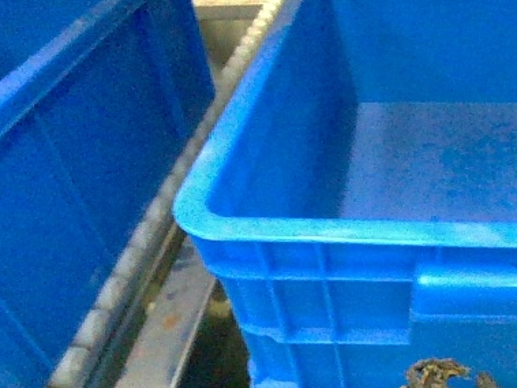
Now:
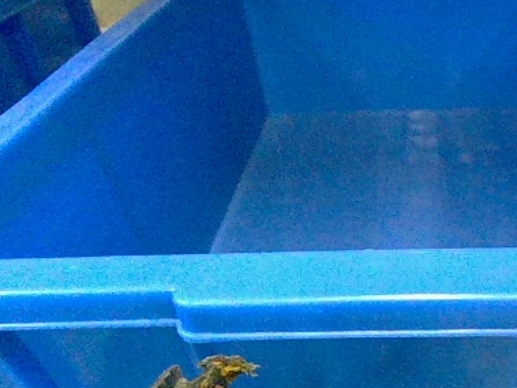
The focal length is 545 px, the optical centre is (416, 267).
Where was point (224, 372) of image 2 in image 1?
on the gripper
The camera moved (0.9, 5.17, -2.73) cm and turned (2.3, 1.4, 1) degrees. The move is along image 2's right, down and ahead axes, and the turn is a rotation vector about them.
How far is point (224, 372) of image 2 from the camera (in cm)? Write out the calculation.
Match in image 1: it moves with the camera, so can't triangulate
Depth by eye ≈ 10.2 cm
